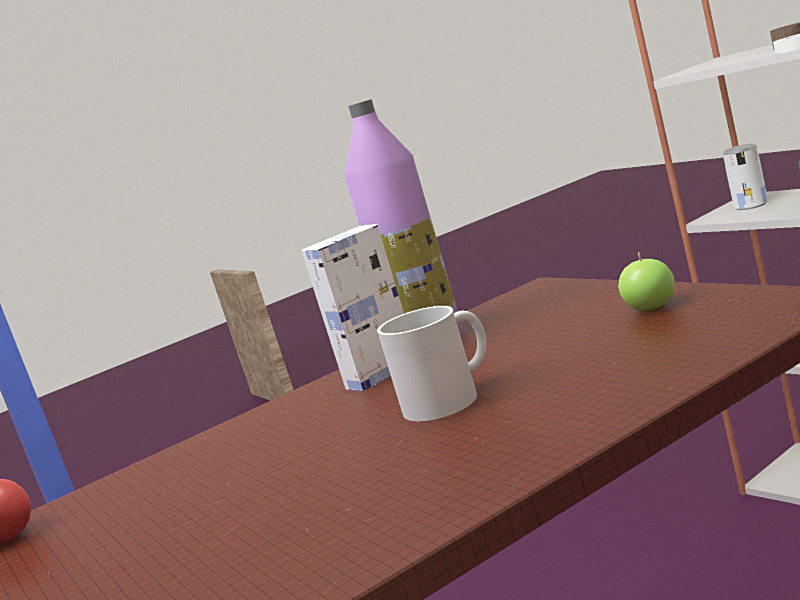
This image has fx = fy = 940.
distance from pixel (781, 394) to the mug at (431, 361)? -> About 184.3 centimeters.
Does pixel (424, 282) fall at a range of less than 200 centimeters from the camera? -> Yep.
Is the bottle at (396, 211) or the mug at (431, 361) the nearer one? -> The mug.
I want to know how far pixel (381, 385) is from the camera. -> About 108.4 centimeters.
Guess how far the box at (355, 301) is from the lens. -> About 107.5 centimeters.
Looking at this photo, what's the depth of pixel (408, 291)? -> About 114.7 centimeters.
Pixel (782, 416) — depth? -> About 234.8 centimeters.
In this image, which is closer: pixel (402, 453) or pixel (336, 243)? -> Pixel (402, 453).
